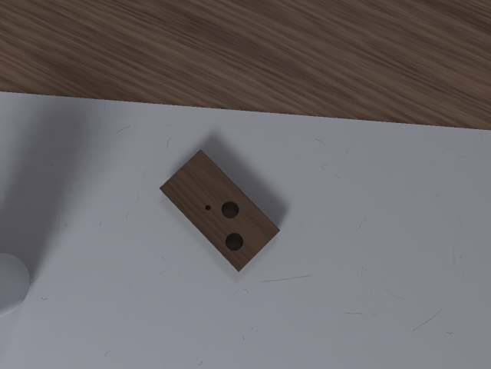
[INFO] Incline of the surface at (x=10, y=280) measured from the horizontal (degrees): 85
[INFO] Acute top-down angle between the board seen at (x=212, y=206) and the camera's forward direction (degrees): 46
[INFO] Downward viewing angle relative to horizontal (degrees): 82
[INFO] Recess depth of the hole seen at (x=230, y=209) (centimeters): 1.0
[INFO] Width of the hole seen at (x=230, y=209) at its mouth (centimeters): 1.4
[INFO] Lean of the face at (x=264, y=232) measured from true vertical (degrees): 90
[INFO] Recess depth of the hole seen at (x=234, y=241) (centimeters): 1.1
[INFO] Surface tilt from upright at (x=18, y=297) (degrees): 6
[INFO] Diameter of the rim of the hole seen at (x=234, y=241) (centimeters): 1.4
